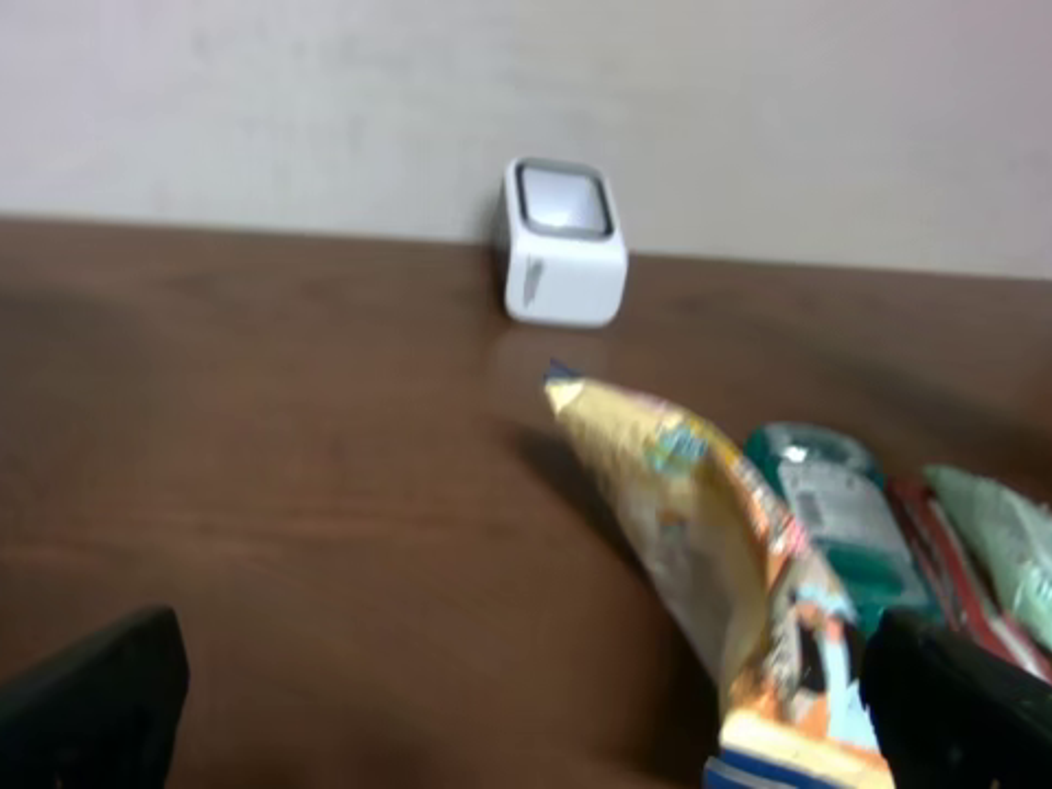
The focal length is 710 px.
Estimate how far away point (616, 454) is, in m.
0.305
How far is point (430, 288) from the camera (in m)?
0.547
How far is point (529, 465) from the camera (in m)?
0.393
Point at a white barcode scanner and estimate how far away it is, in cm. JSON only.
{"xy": [562, 244], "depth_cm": 50.6}
